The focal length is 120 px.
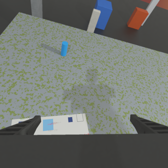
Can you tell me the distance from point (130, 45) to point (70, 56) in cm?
39.1

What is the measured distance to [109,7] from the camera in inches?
77.24

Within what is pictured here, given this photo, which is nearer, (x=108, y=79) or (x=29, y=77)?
(x=29, y=77)

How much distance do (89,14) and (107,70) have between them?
90.89 inches

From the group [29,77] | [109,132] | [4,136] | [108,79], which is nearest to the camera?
[4,136]

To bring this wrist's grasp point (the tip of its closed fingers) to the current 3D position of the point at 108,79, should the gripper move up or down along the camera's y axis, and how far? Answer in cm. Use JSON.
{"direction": "up", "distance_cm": 5.5}

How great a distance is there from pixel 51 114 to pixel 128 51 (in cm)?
52.1

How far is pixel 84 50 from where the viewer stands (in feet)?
1.88

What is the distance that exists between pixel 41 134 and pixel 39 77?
0.625ft

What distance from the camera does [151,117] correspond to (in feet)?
1.49

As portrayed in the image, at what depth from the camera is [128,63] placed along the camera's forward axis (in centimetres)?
59.8

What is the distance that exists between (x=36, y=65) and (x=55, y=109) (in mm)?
192

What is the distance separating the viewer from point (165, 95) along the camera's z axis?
1.771 feet

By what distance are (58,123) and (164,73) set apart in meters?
0.59

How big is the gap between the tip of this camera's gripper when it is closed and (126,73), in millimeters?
479

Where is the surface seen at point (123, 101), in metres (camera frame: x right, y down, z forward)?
(0.150, 0.068, 0.461)

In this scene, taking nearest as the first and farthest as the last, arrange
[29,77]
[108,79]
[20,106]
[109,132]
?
[20,106], [109,132], [29,77], [108,79]

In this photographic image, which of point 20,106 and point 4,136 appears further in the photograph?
point 20,106

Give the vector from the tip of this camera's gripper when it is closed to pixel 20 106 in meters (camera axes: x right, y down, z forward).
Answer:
(-0.189, 0.029, 0.229)

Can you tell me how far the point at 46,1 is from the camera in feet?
7.47

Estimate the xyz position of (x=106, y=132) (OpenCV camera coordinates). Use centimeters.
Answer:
(6.9, 15.1, 37.7)

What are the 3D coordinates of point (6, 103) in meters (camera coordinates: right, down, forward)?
(-0.224, 0.056, 0.351)

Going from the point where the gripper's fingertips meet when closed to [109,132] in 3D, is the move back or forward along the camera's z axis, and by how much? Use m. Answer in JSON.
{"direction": "forward", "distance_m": 0.253}

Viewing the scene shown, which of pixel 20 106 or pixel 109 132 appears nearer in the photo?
pixel 20 106

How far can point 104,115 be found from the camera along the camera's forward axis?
407mm

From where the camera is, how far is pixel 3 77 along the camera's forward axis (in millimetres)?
393

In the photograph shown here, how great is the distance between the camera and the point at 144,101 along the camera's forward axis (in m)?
0.49
